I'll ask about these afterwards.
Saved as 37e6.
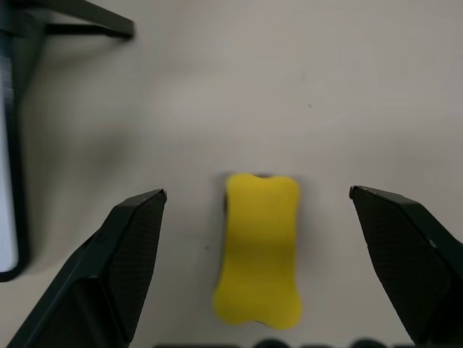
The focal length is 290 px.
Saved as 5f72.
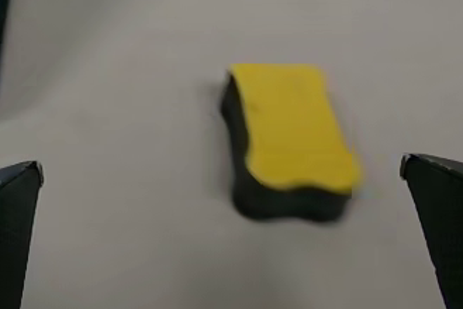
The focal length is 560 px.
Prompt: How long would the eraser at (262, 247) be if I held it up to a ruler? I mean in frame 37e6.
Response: 6.9 cm

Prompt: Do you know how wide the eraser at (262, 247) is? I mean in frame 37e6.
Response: 3.5 cm

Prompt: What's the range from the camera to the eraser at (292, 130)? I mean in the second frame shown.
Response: 18.8 cm

